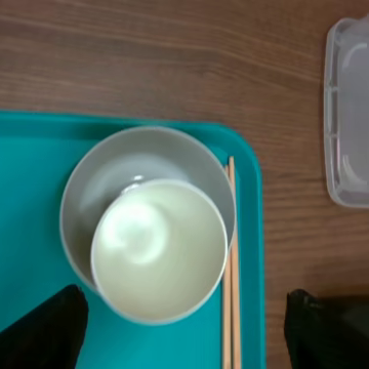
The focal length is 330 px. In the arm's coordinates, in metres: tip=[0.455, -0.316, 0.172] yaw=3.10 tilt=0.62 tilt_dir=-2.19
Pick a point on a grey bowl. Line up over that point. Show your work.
Grey bowl: at (94, 184)
Spot straight below the gripper: (103, 238)
Gap right in the picture ≈ -0.011 m
Gap up in the picture ≈ 0.041 m
Picture right, in the arm's axes = (cos(yaw), sin(yaw)) = (cos(3.10), sin(3.10)) = (-0.999, 0.042)
Picture up, in the arm's axes = (-sin(yaw), cos(yaw)) = (-0.042, -0.999)
Move = gap right × picture right + gap up × picture up = -0.011 × (-0.999, 0.042) + 0.041 × (-0.042, -0.999) = (0.009, -0.041) m
Goal = tip + move = (0.455, -0.316) + (0.009, -0.041) = (0.464, -0.357) m
Length of the move = √(0.009² + (-0.041)²) = 0.042 m
Already lined up (within 0.02 m)? 0.042 ≥ 0.02, so no
